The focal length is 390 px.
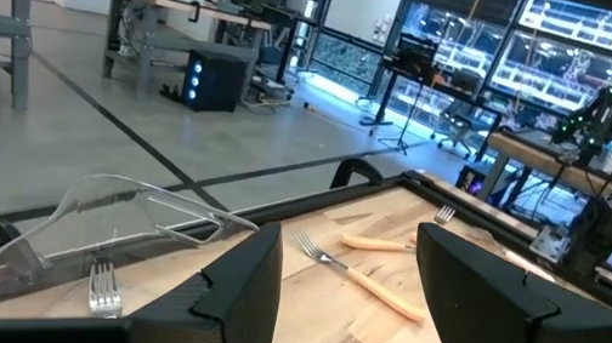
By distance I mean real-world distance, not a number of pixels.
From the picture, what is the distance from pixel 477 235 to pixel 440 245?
73.4cm

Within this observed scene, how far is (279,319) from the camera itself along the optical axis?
402mm

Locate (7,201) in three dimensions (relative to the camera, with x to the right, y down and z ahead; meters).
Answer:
(-1.290, 0.132, 1.709)

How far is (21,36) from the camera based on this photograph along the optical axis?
2.379 m

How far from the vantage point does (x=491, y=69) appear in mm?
4354

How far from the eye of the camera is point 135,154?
2416 mm

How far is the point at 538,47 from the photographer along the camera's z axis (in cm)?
409.5

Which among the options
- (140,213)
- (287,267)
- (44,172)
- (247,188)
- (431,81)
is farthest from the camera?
(431,81)

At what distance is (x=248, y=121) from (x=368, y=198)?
9.757ft

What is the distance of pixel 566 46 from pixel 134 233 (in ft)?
15.635

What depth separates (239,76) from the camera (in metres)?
3.574

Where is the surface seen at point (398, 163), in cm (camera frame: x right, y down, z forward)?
(86.7, -7.9, 365.5)

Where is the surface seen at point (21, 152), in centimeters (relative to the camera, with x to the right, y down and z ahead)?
(-150.0, -10.2, 208.1)

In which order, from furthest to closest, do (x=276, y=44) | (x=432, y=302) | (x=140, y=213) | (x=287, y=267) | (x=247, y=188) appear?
(x=276, y=44) > (x=247, y=188) > (x=287, y=267) > (x=140, y=213) > (x=432, y=302)

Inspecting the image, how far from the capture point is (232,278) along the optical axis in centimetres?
7.2

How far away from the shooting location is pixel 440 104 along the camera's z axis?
14.639ft

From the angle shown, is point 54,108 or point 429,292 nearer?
point 429,292

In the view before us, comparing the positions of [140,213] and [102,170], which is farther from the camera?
[102,170]

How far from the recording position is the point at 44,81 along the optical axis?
3.067 m

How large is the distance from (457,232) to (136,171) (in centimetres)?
195.5

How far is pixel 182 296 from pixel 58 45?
4.886 meters

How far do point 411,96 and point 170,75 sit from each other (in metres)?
2.698

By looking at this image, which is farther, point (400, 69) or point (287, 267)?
point (400, 69)
